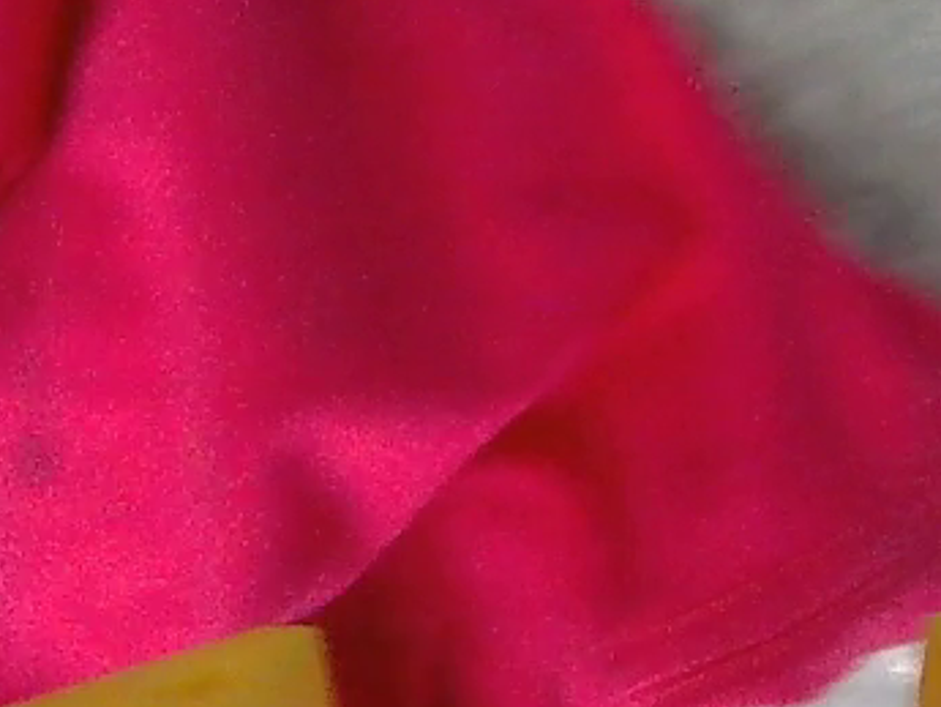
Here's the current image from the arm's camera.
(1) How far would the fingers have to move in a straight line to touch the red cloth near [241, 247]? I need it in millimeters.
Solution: 83 mm
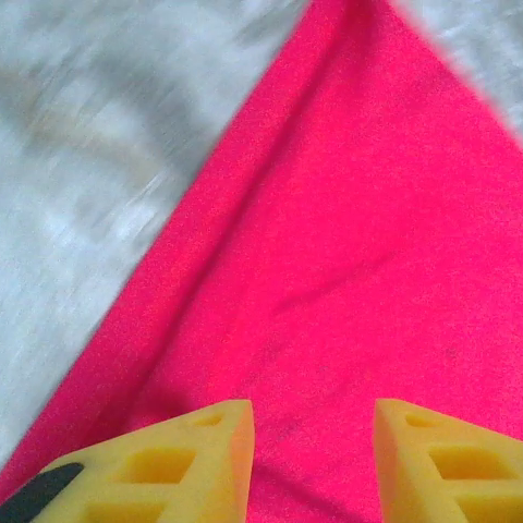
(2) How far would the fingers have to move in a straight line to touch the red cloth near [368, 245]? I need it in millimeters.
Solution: 165 mm
